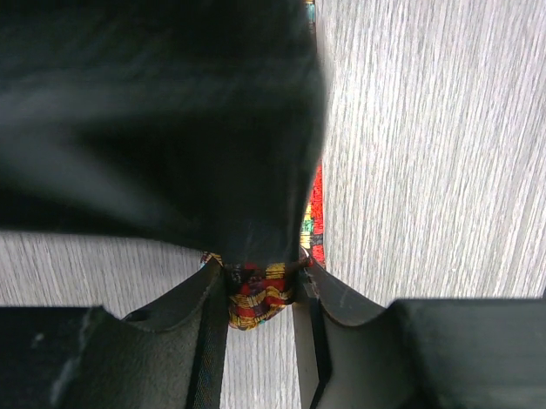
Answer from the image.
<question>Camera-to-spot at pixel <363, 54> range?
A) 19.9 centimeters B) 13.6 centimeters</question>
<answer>B) 13.6 centimeters</answer>
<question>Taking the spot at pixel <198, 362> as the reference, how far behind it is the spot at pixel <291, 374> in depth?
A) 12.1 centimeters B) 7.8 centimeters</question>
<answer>A) 12.1 centimeters</answer>
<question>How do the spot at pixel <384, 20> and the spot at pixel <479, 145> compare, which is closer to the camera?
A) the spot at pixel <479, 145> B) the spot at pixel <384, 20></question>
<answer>B) the spot at pixel <384, 20></answer>
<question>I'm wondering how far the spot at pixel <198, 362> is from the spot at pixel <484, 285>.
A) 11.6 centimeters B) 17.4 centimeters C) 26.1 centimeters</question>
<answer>B) 17.4 centimeters</answer>
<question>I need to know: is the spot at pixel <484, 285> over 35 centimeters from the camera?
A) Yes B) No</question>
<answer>B) No</answer>
